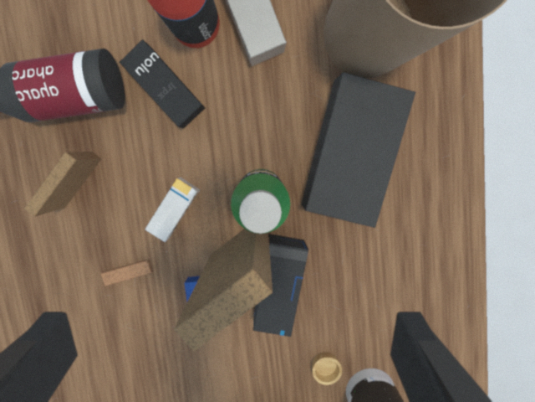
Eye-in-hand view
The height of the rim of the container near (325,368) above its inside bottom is 1.1 centimeters.
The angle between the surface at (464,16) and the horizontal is 89°.
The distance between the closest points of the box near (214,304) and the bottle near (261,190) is 0.6 centimeters.
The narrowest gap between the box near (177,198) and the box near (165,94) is 5.2 centimeters.
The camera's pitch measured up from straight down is 8°.
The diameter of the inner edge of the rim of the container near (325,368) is 2.8 centimeters.
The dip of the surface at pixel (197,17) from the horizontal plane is 90°.
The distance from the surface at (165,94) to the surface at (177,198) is 10.4 centimeters.
